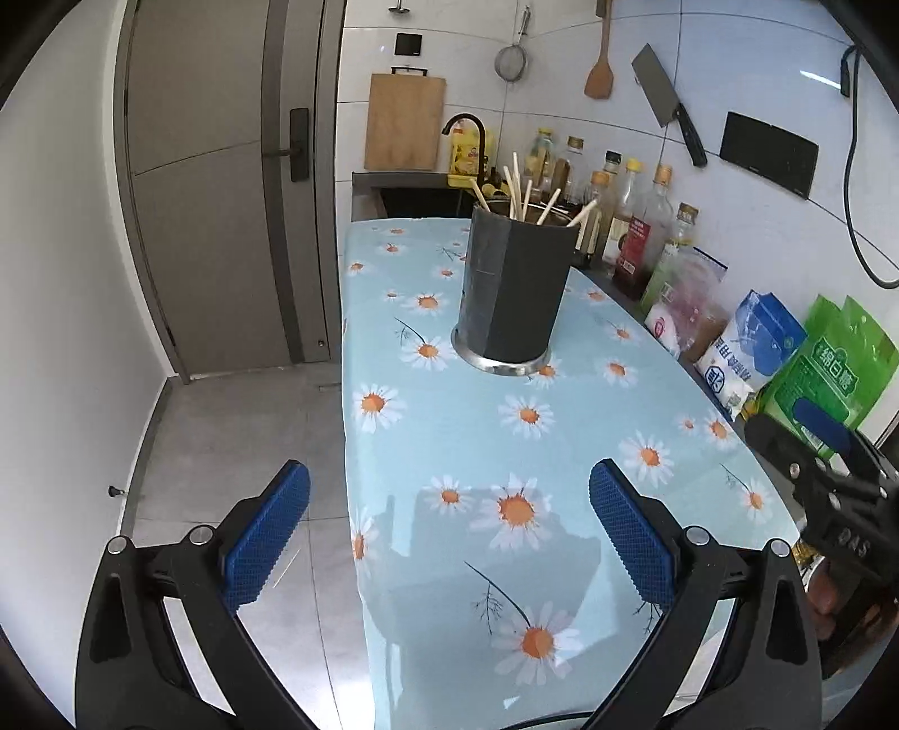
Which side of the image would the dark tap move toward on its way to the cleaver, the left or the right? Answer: right
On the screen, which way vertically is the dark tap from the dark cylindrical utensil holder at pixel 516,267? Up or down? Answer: up
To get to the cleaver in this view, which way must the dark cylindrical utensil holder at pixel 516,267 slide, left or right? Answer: right
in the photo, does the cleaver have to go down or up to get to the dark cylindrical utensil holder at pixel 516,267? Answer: down
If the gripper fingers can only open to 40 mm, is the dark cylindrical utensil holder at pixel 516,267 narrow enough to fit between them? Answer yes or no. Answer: No.
